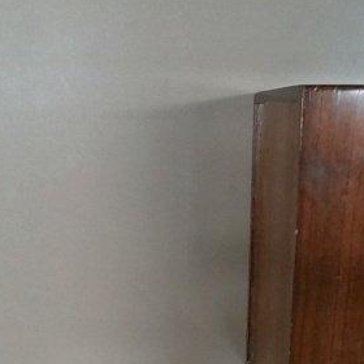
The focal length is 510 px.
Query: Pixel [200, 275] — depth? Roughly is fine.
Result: Depth: 25 inches.
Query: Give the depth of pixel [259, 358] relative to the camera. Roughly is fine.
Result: 22 inches or so.
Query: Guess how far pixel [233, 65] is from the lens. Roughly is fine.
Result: I'd say 23 inches.
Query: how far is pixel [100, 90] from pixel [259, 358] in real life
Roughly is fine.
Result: About 14 inches, straight-line.
